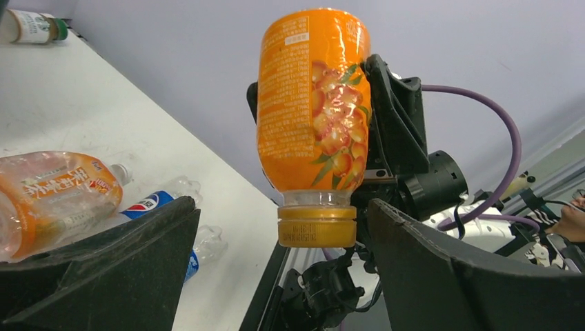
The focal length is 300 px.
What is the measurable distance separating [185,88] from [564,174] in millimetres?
835

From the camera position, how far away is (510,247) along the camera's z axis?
0.424 metres

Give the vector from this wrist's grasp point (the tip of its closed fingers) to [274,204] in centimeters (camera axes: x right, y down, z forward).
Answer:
(-3.4, 6.9, 57.7)

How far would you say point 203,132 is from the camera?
753 millimetres

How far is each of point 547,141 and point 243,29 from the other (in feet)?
2.264

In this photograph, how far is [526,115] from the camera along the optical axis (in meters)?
0.612

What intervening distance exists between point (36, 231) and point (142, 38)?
1.764 feet

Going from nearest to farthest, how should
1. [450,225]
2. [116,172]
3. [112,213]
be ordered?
[450,225]
[112,213]
[116,172]

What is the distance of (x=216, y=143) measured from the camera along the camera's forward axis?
75.6 cm

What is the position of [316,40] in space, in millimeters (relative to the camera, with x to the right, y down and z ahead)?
(12, -62, 143)

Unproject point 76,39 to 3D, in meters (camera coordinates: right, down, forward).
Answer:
(-0.471, -0.285, 0.649)

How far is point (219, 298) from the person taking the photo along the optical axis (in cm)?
46.0

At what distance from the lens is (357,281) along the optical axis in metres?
0.441

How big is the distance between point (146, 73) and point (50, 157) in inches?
15.99

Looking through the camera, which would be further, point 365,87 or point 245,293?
point 245,293

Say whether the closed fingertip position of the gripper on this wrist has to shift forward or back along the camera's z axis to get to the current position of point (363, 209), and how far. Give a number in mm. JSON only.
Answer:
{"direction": "forward", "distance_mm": 101}

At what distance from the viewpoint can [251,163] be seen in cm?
75.7

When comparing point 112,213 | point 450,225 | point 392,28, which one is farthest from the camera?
point 392,28

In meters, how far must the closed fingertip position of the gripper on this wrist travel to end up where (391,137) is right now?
0.078

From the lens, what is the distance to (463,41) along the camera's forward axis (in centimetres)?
57.8

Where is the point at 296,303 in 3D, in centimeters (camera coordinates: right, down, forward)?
(1.0, 21.8, 48.5)

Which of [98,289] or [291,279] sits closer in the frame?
[98,289]

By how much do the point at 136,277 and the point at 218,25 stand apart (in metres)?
0.662

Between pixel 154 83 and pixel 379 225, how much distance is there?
0.748 m

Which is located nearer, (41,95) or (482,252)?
(482,252)

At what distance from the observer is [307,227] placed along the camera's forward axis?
0.143 metres

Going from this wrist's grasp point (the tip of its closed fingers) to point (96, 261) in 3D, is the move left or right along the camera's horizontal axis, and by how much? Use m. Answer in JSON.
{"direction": "left", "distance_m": 0.042}
